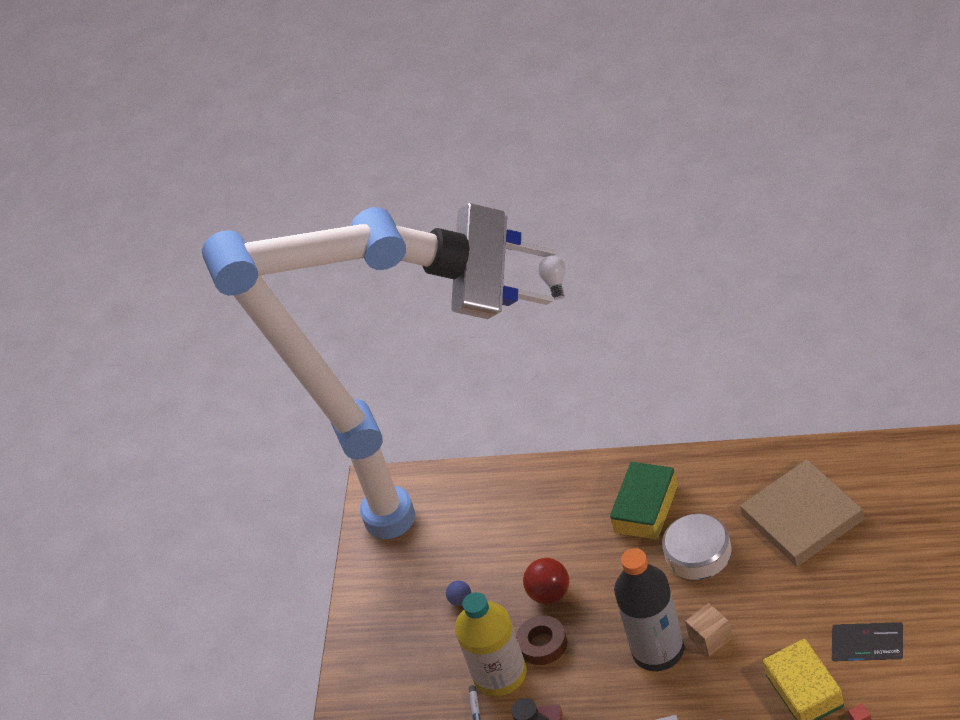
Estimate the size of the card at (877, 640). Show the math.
True size ≈ 8.5 cm
Opposite edges: (832, 642), (902, 640)
Apparent size = sqrt((902 - 832)^2 + (642 - 640)^2) = 70 px
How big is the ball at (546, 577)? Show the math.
True size ≈ 5.6 cm
Opposite edges: (546, 558), (546, 603)
Apparent size = 603 - 558 = 45 px
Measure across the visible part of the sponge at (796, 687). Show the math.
True size ≈ 6.6 cm
Opposite edges: (781, 698), (825, 667)
Apparent size = sqrt((825 - 781)^2 + (698 - 667)^2) = 54 px
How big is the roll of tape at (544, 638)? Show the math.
True size ≈ 5.9 cm
Opposite edges: (520, 647), (564, 632)
Apparent size = sqrt((564 - 520)^2 + (647 - 632)^2) = 46 px
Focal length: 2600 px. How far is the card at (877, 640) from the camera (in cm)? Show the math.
Distance = focal length * true size / apparent size = 2600 * 8.5 / 70 = 315.7 cm
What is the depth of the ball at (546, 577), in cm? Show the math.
Distance = focal length * true size / apparent size = 2600 * 5.6 / 45 = 323.6 cm
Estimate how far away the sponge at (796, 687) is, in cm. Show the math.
Distance = focal length * true size / apparent size = 2600 * 6.6 / 54 = 317.8 cm
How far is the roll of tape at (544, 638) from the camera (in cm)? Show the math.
Distance = focal length * true size / apparent size = 2600 * 5.9 / 46 = 333.5 cm
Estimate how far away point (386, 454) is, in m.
4.687
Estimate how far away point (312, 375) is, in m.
3.186
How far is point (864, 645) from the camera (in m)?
3.162
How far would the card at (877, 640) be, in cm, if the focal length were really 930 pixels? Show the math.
Distance = focal length * true size / apparent size = 930 * 8.5 / 70 = 112.9 cm
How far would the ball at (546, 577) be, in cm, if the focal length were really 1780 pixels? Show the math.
Distance = focal length * true size / apparent size = 1780 * 5.6 / 45 = 221.5 cm
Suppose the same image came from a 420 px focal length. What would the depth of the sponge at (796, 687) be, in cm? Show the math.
Distance = focal length * true size / apparent size = 420 * 6.6 / 54 = 51.3 cm
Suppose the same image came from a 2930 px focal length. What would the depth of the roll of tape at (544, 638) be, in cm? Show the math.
Distance = focal length * true size / apparent size = 2930 * 5.9 / 46 = 375.8 cm
